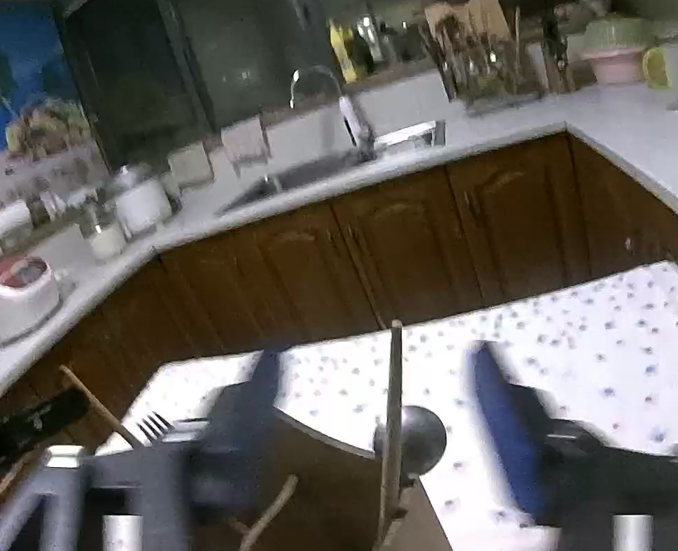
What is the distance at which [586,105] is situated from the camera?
102.0 centimetres

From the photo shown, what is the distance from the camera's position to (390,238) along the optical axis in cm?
126.0

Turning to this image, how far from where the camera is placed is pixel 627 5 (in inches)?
45.19

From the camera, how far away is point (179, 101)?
1.96 meters

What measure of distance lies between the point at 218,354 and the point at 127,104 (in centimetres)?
145.6

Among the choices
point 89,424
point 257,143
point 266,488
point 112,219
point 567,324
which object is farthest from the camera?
point 257,143

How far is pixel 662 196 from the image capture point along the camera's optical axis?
48.3cm

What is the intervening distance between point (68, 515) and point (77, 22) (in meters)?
2.77

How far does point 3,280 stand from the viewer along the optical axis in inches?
38.21

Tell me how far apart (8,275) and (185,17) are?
1.50 metres

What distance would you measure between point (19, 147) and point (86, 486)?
2.20 meters

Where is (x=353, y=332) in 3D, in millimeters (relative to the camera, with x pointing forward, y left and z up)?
(1461, -49, -194)

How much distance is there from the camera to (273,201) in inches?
51.33

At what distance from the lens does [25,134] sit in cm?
160.4

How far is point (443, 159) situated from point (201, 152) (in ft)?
3.96

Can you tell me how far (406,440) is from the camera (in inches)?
7.56

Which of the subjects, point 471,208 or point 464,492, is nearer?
point 464,492

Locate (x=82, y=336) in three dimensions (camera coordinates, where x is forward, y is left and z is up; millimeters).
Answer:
(1123, 772, -198)

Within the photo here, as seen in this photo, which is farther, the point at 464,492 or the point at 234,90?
the point at 234,90

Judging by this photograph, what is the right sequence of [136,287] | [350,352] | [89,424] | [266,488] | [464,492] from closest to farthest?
[266,488] < [464,492] < [350,352] < [89,424] < [136,287]

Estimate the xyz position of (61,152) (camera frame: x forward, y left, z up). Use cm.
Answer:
(182.0, 144.6, 59.1)

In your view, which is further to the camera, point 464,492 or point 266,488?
point 464,492

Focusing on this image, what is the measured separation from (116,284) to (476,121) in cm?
130.1
